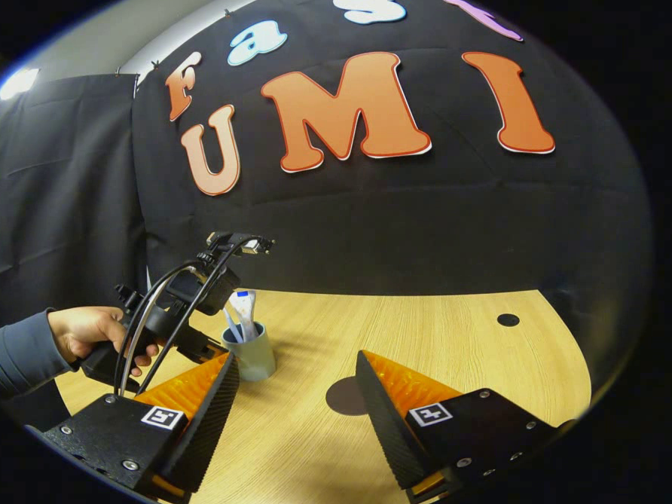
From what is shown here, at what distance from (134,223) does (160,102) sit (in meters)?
0.617

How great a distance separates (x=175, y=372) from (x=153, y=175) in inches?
33.04

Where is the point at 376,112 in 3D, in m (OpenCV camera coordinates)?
(0.105, -0.345, 0.444)

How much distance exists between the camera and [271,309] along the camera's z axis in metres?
0.585

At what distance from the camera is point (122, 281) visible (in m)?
0.666

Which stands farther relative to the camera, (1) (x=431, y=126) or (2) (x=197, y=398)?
(1) (x=431, y=126)

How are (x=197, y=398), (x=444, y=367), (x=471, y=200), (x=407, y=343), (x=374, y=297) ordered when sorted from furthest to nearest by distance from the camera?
(x=374, y=297) → (x=471, y=200) → (x=407, y=343) → (x=444, y=367) → (x=197, y=398)

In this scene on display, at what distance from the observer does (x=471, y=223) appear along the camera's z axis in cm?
46.6

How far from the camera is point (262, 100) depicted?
0.519 meters

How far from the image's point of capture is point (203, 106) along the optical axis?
0.582 m

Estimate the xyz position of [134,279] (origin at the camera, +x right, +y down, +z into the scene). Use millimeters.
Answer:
(-790, 126, 701)

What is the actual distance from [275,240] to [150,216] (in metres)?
0.581

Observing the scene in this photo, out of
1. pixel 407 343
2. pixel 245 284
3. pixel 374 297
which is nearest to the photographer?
pixel 407 343

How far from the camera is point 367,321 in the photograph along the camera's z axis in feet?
1.576

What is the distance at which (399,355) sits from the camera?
13.65 inches

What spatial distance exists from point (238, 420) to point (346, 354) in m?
0.210

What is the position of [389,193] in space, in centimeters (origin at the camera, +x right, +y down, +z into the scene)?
(12.1, -14.6, 51.2)

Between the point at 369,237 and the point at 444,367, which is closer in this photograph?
the point at 444,367

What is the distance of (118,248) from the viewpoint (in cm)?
64.9

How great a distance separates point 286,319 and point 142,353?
1.179 feet

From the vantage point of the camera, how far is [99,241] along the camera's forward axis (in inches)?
23.52

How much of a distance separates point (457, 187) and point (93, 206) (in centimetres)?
119.6

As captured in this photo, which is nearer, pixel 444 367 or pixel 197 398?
pixel 197 398
